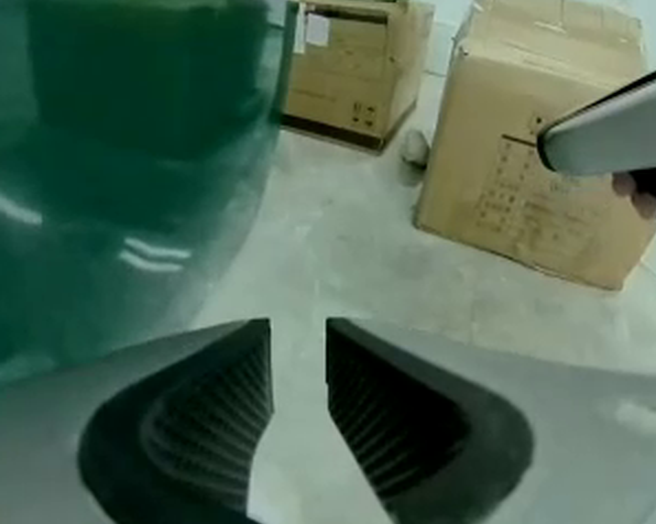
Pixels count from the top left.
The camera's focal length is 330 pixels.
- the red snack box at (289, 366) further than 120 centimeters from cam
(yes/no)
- No red snack box in view, so I can't say.
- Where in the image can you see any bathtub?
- I don't see the bathtub anywhere in the frame.
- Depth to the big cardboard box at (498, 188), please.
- About 68.7 centimeters.
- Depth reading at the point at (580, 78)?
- About 50.3 centimeters.
